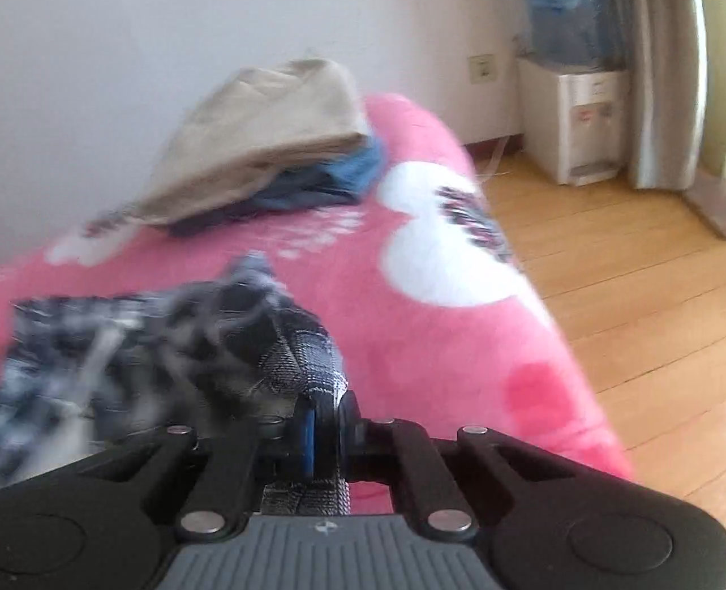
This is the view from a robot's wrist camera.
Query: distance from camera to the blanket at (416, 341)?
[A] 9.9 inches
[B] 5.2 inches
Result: A
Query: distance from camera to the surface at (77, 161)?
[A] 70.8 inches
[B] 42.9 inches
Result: B
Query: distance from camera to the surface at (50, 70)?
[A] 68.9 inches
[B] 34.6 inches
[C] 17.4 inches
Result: B
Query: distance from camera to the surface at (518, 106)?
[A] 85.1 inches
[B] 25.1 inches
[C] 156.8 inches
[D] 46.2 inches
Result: D
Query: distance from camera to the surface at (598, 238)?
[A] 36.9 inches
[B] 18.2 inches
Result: A
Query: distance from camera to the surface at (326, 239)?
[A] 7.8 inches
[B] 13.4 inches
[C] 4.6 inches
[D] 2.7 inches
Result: B
